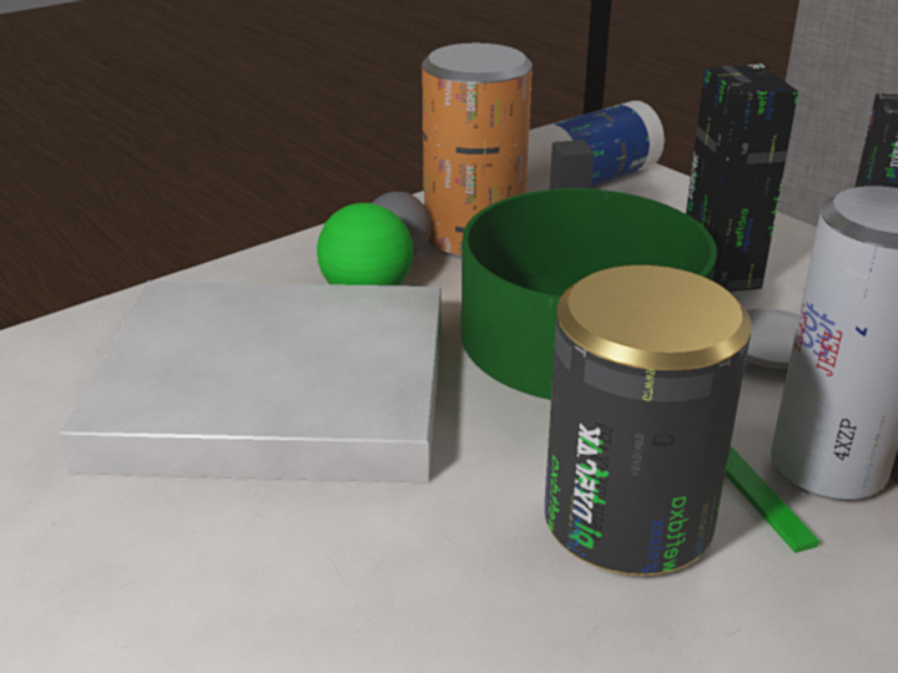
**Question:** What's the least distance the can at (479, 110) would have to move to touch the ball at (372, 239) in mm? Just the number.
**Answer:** 37

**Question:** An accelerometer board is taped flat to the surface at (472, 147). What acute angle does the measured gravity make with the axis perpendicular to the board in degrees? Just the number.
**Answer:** 90

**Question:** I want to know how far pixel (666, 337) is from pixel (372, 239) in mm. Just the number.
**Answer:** 246

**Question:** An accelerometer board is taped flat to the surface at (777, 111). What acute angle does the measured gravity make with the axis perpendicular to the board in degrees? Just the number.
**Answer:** 90

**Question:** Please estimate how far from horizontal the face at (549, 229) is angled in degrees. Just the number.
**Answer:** 90

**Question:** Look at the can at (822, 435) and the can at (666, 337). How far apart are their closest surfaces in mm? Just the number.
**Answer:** 42

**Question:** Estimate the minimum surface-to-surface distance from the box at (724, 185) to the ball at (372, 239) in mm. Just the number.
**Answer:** 174

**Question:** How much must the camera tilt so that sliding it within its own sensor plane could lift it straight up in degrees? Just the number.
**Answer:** 32

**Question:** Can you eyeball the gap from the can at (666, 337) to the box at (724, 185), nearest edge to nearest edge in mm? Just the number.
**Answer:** 178

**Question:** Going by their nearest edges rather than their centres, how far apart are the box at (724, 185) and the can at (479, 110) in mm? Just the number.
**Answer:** 101

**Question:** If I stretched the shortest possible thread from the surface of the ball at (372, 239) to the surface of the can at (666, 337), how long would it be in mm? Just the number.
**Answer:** 174

